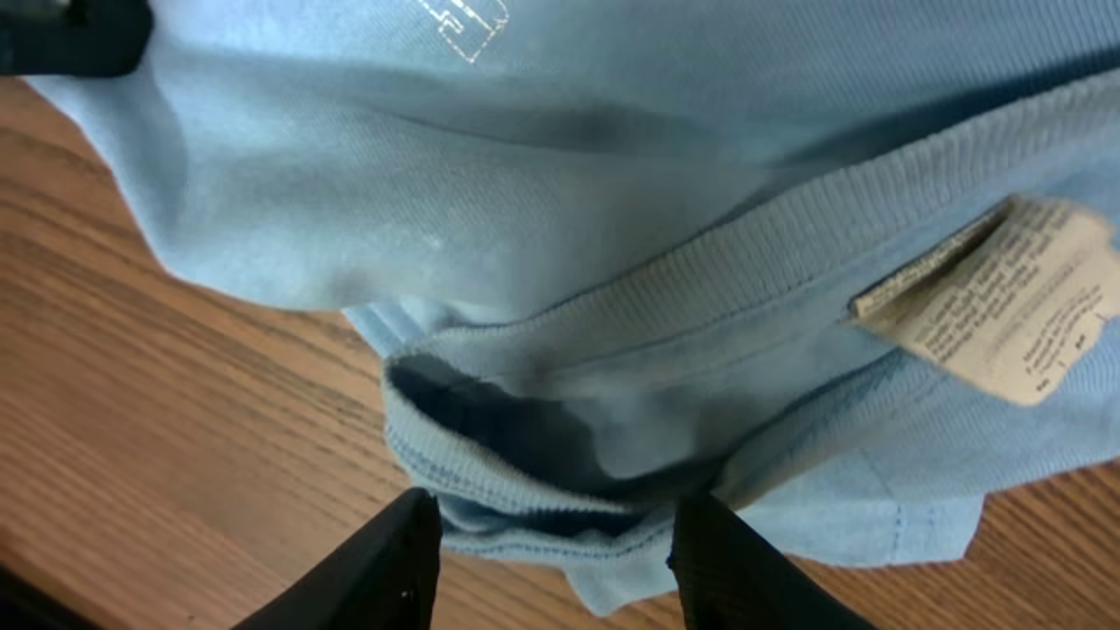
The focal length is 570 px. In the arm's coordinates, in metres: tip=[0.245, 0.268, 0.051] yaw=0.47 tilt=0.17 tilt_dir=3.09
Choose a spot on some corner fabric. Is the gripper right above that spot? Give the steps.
Corner fabric: pixel (347, 163)
Where the gripper would land: (572, 441)
Error right in the picture: about -0.042 m
Error up in the picture: about 0.056 m
Picture right, in the arm's axes = (cos(yaw), sin(yaw)) = (cos(0.47), sin(0.47)) = (0.892, 0.453)
Picture up, in the arm's axes = (-sin(yaw), cos(yaw)) = (-0.453, 0.892)
Move = error right * picture right + error up * picture up = -0.042 * (0.892, 0.453) + 0.056 * (-0.453, 0.892) = (-0.063, 0.031) m
New position = tip + move = (0.245, 0.268) + (-0.063, 0.031) = (0.182, 0.299) m
Length of the move = sqrt((-0.063)^2 + 0.031^2) = 0.070 m
Lined up (within 0.02 m)? 0.070 >= 0.02, so no
